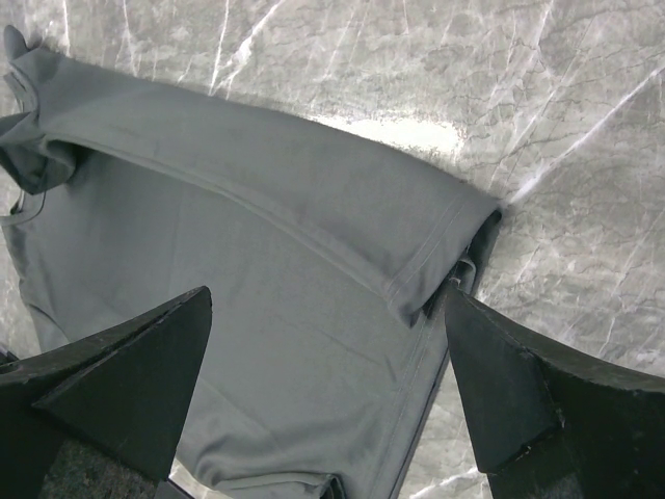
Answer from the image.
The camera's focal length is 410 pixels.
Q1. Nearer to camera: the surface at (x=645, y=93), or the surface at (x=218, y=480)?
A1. surface at (x=645, y=93)

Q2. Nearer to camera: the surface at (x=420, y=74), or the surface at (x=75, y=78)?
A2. surface at (x=420, y=74)

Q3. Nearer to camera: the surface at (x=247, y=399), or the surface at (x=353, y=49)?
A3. surface at (x=353, y=49)

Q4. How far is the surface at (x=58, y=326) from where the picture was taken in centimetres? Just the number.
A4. 53.6

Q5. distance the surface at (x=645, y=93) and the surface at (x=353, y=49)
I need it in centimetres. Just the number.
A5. 15.8

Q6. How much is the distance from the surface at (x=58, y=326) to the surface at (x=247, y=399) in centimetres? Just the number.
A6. 34.6

